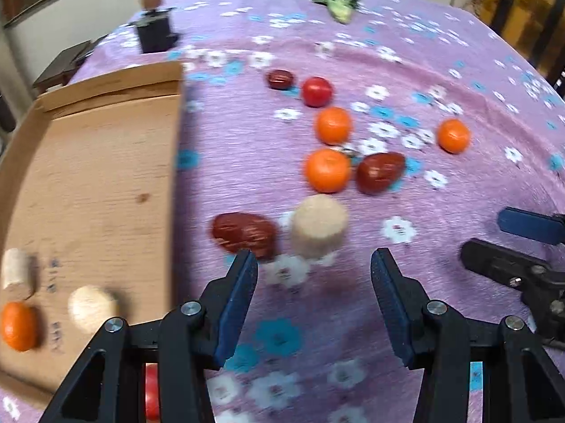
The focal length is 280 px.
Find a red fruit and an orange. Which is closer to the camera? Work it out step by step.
Red fruit: at (318, 91), depth ≈ 24.8 cm
Orange: at (328, 169), depth ≈ 18.9 cm
Depths: 18.9 < 24.8
Closer: orange
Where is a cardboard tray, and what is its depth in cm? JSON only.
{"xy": [79, 194], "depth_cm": 17.0}
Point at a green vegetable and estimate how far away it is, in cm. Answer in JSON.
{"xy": [340, 4], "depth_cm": 42.2}
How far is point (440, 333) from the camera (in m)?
0.064
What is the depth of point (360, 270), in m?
0.169
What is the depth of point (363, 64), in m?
0.309
